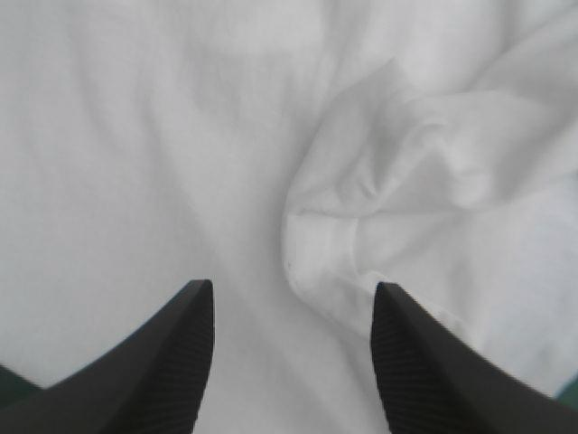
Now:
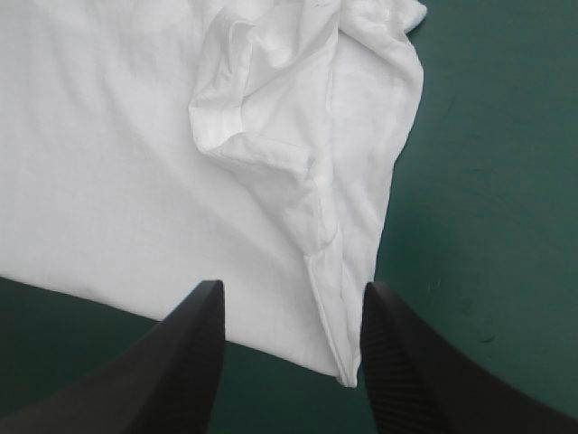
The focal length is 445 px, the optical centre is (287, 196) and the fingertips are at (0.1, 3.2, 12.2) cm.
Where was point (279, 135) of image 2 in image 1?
[414, 285]
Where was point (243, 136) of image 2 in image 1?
[354, 279]
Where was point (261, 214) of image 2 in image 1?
[350, 377]
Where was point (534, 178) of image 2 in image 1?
out of view
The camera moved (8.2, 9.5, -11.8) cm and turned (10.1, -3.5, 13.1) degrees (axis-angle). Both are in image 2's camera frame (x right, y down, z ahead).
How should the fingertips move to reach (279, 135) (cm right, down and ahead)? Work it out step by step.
Same point in image 1: (414, 285)
Lens distortion: small
Corrected for the turn = (414, 285) rotated by (-10.1, 3.5, -13.1) degrees = (478, 335)
Disparity in y = 335 - 135 = 200 px
Pixels from centre = 335 - 196 = 139 px
Depth = (focal length * move down - pixels from centre * move ahead) / disparity = (445 * 9.5 - 139 * (-11.8)) / 200 = (4227.5 - (-1640.2)) / 200 = 5867.7 / 200 = 29.3 cm
Right of the camera = (x - centre x) * depth / focal length = (279 - 287) * 29.3 / 445 = -0.5 cm
Down from the camera = (y - centre y) * depth / focal length = (135 - 196) * 29.3 / 445 = -4.0 cm
From the fingertips = (right, down, depth) - fingertips = (-0.5, -4.0, 29.3) - (0.1, 3.2, 12.2) = (-0.6, -7.2, 17.1) cm
Between the fingers? no
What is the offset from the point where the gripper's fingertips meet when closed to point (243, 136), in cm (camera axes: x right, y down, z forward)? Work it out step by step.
Same point in image 1: (354, 279)
Lens distortion: small
Corrected for the turn = (354, 279) rotated by (-10.1, 3.5, -13.1) degrees = (413, 343)
Disparity in y = 343 - 136 = 207 px
Pixels from centre = 343 - 196 = 147 px
Depth = (focal length * move down - pixels from centre * move ahead) / disparity = (445 * 9.5 - 147 * (-11.8)) / 207 = (4227.5 - (-1734.6)) / 207 = 5962.1 / 207 = 28.8 cm
Right of the camera = (x - centre x) * depth / focal length = (243 - 287) * 28.8 / 445 = -2.8 cm
Down from the camera = (y - centre y) * depth / focal length = (136 - 196) * 28.8 / 445 = -3.9 cm
From the fingertips = (right, down, depth) - fingertips = (-2.8, -3.9, 28.8) - (0.1, 3.2, 12.2) = (-2.9, -7.1, 16.6) cm
Between the fingers? no
